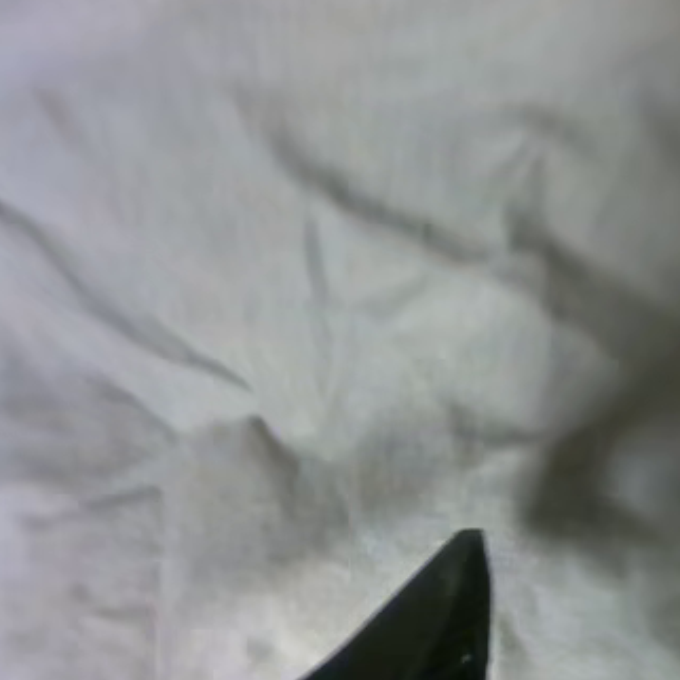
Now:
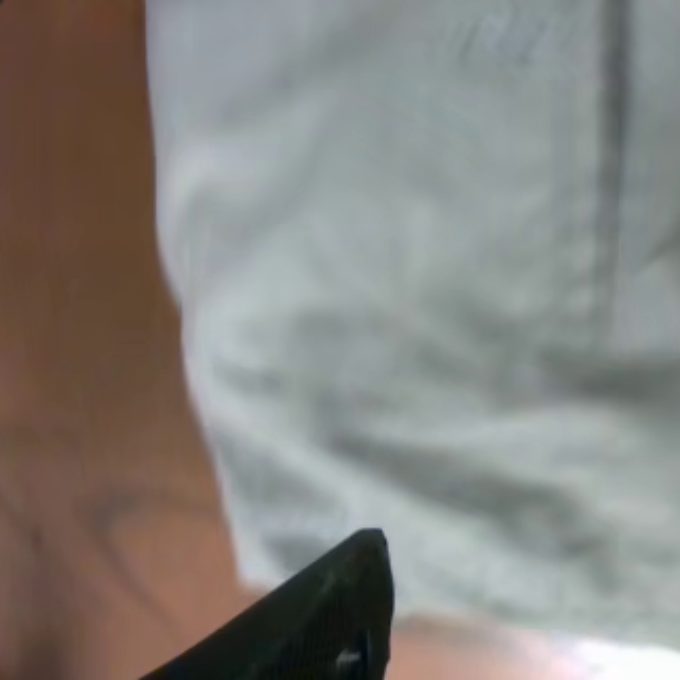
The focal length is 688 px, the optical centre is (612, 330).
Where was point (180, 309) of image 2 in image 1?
out of view
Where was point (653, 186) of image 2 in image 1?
[322, 462]
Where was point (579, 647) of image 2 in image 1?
out of view
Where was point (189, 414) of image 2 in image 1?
out of view
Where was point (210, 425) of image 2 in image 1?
out of view
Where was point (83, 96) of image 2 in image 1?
out of view
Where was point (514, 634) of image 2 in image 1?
out of view
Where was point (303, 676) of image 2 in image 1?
on the gripper
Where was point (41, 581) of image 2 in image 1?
out of view
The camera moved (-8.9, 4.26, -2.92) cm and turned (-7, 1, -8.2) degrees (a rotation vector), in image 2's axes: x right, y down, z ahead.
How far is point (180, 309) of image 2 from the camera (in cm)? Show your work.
Same point in image 1: out of view, so can't triangulate
Estimated depth ≈ 27.3 cm
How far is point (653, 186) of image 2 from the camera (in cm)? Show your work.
Same point in image 1: (322, 462)
Lens distortion: small
Corrected for the turn = (322, 462) rotated by (7, -1, 8.2) degrees = (302, 334)
Parallax in x = 302 - 653 = -351 px
Pixels from centre = 302 - 612 = -310 px
Depth = (focal length × move right - pixels from centre × move ahead) / parallax = (688 × (-8.9) - (-310) × (-2.92)) / (-351) = (-6123.2 - 905.2) / (-351) = -7028.4 / (-351) = 20.0 cm
